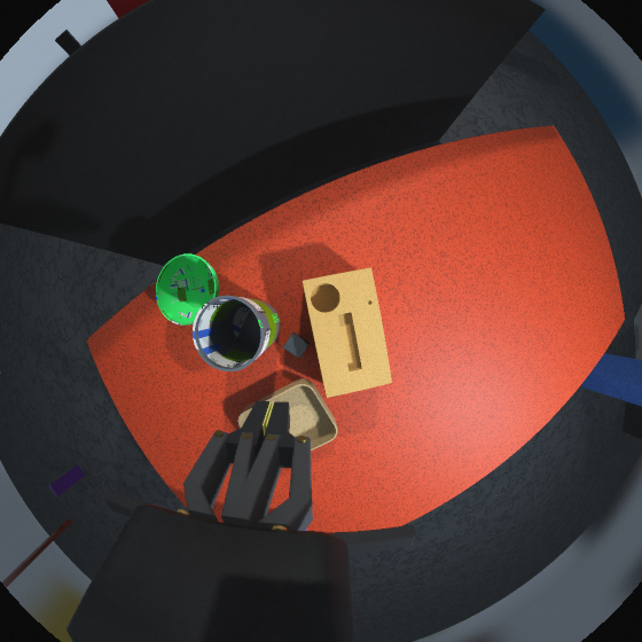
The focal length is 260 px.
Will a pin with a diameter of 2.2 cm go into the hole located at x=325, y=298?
Yes
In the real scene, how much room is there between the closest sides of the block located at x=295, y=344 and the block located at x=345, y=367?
Approx. 0.9 cm
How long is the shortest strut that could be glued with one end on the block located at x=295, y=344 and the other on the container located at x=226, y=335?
Approx. 1.6 cm
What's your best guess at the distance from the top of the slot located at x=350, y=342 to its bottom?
Approx. 1.1 cm
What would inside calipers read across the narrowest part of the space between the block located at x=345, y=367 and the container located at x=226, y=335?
Approx. 4.8 cm
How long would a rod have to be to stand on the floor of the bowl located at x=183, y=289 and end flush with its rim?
Approx. 4.8 cm
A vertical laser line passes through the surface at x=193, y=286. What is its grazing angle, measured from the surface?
Approx. 90 deg
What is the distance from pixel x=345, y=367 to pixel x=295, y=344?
Approx. 8.3 cm
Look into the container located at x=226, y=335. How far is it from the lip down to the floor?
Approx. 14.1 cm
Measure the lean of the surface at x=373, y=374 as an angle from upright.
Approx. 90 deg
